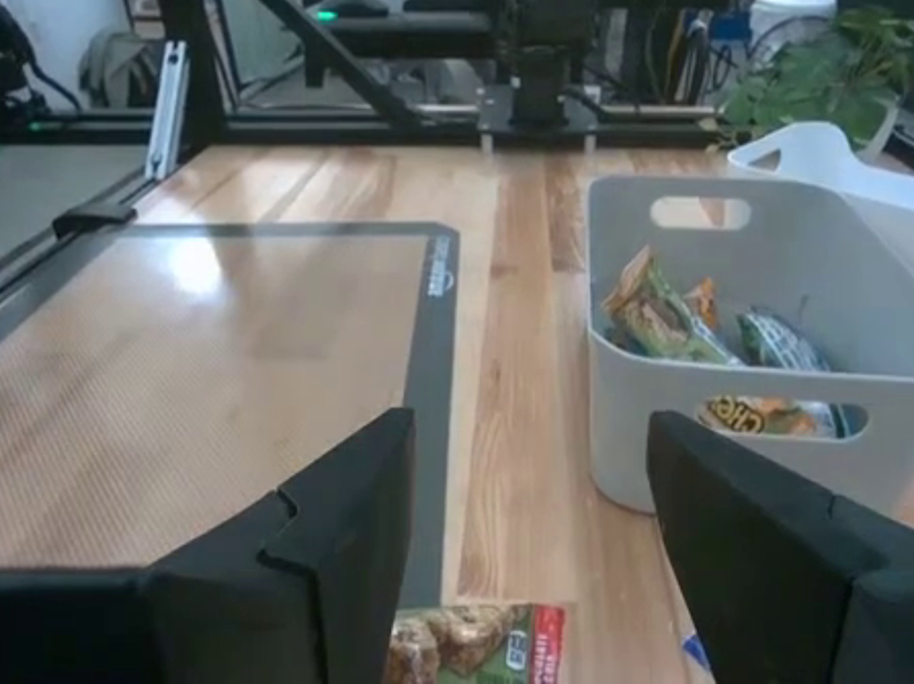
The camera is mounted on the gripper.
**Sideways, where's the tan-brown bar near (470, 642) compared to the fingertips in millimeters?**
11 to the left

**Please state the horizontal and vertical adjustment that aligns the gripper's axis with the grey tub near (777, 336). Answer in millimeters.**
148 to the right, then 74 down

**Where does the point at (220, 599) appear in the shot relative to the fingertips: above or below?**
below

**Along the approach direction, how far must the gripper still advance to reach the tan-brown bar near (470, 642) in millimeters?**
61

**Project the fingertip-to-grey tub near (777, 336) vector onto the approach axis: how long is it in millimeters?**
224

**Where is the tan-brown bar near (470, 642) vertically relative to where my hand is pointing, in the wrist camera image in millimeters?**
110 down

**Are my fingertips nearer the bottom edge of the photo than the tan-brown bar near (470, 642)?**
no

